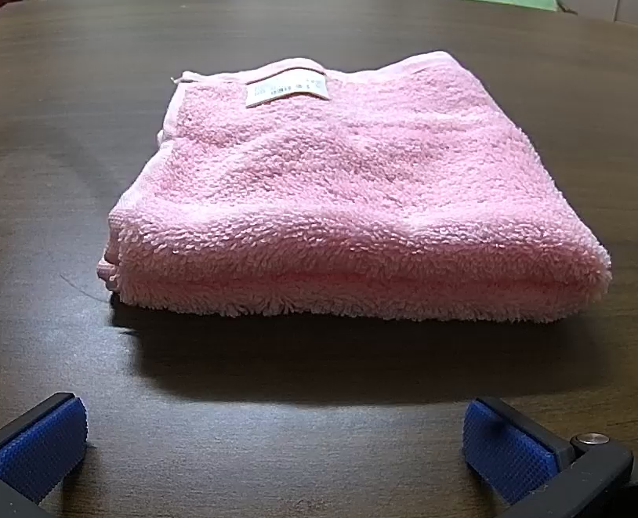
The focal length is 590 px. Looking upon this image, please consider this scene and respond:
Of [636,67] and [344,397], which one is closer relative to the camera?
[344,397]

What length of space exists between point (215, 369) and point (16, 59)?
1.164 ft

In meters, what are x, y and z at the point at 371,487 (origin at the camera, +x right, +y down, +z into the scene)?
(0.014, 0.057, 0.139)

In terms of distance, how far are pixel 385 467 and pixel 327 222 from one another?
2.73 inches

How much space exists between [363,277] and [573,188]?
0.508 ft

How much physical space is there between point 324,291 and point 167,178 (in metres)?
0.075

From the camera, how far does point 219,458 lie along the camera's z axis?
0.143 meters

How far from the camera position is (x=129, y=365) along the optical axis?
16.5 centimetres

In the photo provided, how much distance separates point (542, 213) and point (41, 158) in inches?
9.01

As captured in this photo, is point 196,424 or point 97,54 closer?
point 196,424

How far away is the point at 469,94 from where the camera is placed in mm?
269

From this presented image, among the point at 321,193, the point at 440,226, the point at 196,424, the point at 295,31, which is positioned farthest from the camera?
the point at 295,31

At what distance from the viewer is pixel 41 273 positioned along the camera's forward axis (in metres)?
0.196

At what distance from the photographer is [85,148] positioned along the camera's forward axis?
0.893 feet

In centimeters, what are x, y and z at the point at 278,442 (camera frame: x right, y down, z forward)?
(-1.0, 4.8, 14.8)

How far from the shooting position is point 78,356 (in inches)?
6.55

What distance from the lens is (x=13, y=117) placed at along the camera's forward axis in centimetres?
30.3

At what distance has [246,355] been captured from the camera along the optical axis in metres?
0.172

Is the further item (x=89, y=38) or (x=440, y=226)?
(x=89, y=38)

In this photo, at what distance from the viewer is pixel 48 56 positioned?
1.275ft

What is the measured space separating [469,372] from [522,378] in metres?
0.017

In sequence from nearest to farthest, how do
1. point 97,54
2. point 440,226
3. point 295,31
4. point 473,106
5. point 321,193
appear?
point 440,226 < point 321,193 < point 473,106 < point 97,54 < point 295,31

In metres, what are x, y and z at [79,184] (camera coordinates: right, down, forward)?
(-0.107, -0.034, 0.246)
